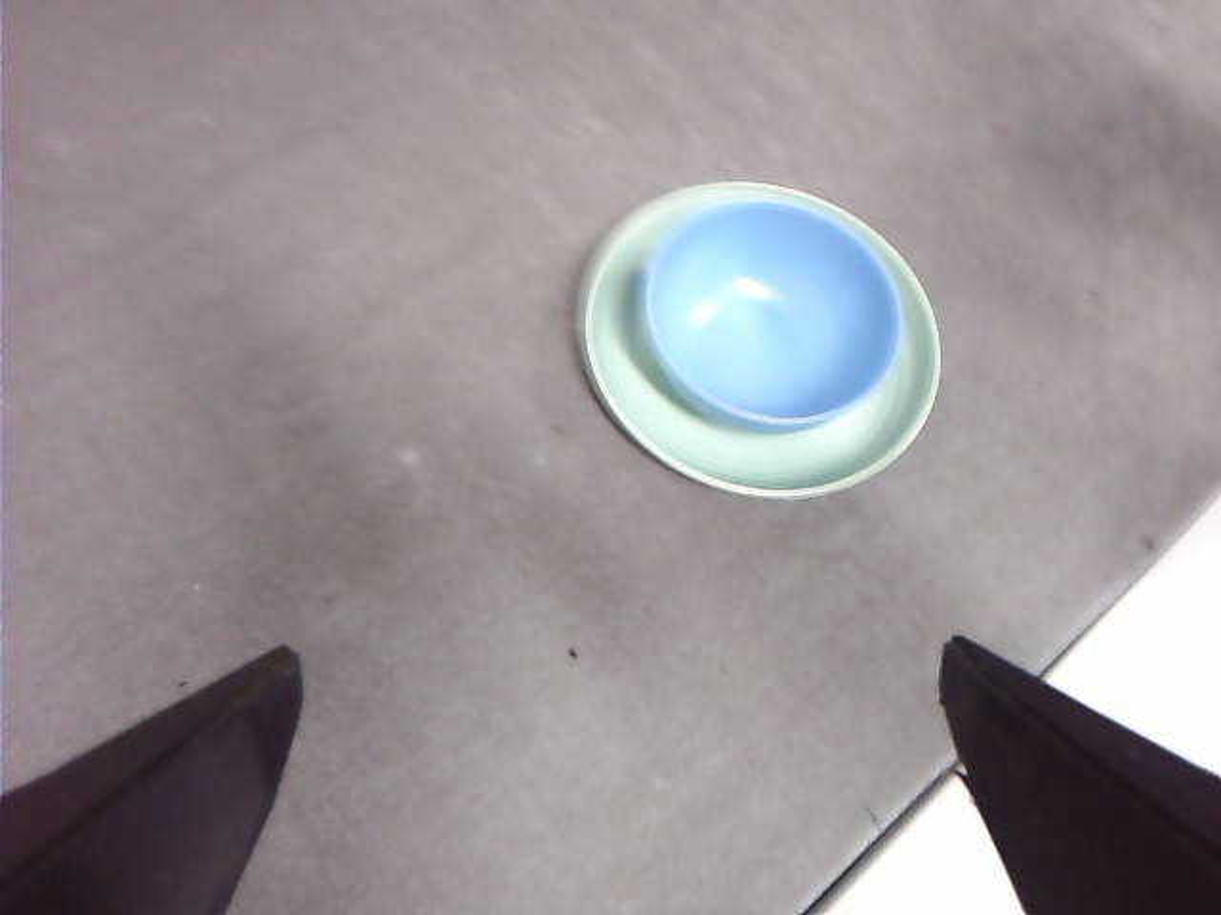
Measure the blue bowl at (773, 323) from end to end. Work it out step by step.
Actual span ≈ 13.0 cm
Edges: (703, 212), (836, 412)
Span in pixels = √((836 − 703)² + (412 − 212)²) = 240 px
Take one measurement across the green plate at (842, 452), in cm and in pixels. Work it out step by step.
Actual span ≈ 20.6 cm
Edges: (578, 303), (937, 375)
Span in pixels = √((937 − 578)² + (375 − 303)²) = 366 px
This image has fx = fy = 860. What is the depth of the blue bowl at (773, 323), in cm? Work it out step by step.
Depth = focal length × actual span / span in pixels = 860 × 13.0 / 240 = 46.6 cm
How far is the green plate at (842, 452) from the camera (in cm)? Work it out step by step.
Depth = focal length × actual span / span in pixels = 860 × 20.6 / 366 = 48.4 cm
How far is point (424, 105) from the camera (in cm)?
56.4
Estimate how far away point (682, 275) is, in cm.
48.7
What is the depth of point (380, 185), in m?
0.536
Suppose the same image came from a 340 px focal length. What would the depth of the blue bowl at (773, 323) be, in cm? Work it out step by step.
Depth = focal length × actual span / span in pixels = 340 × 13.0 / 240 = 18.4 cm
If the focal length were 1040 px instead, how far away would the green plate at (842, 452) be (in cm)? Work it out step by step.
Depth = focal length × actual span / span in pixels = 1040 × 20.6 / 366 = 58.5 cm
